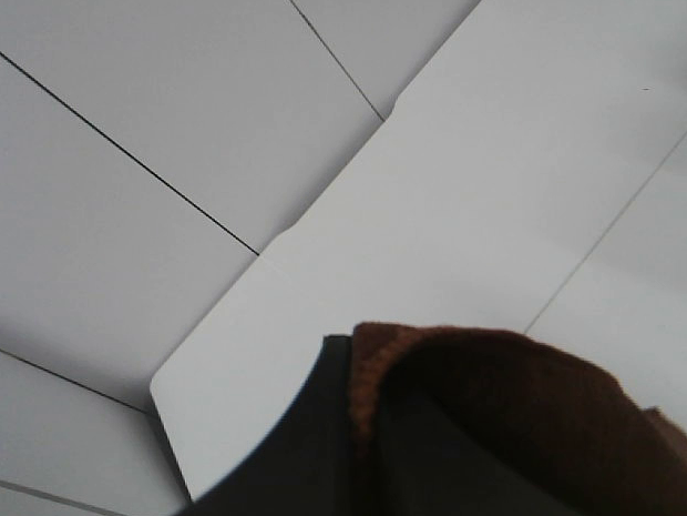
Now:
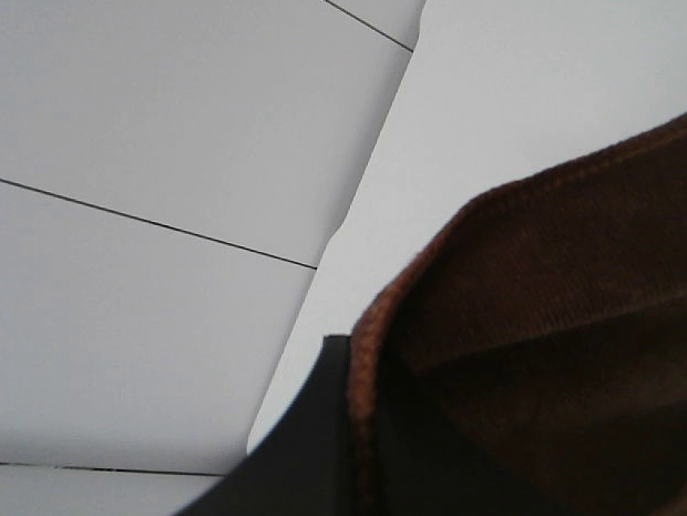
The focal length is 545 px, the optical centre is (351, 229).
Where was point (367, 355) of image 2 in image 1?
on the gripper
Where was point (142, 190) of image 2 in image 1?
[160, 147]
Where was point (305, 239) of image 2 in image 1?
[259, 229]
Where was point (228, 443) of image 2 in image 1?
[130, 381]
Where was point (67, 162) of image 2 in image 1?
[117, 107]
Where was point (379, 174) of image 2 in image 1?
[332, 198]
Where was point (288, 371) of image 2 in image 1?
[208, 330]
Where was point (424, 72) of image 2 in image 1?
[387, 138]
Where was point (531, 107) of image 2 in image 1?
[456, 183]
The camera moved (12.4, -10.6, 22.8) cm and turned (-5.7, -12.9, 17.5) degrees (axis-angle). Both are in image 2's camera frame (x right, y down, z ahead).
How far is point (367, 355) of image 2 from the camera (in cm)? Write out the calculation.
Same point in image 1: it moves with the camera, so can't triangulate
Depth by eye: about 10.1 cm
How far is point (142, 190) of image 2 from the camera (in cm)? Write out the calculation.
Same point in image 1: (160, 147)
Lens distortion: small
Corrected for the turn = (160, 147) rotated by (5.7, 12.9, -17.5) degrees = (263, 138)
Shift in x = 263 - 142 = 121 px
Pixels from centre = 263 - 351 = -88 px
Depth = (focal length * move right - pixels from centre * move ahead) / shift = (545 * 12.4 - (-88) * 22.8) / 121 = (6758 - (-2006.4)) / 121 = 8764.4 / 121 = 72.4 cm
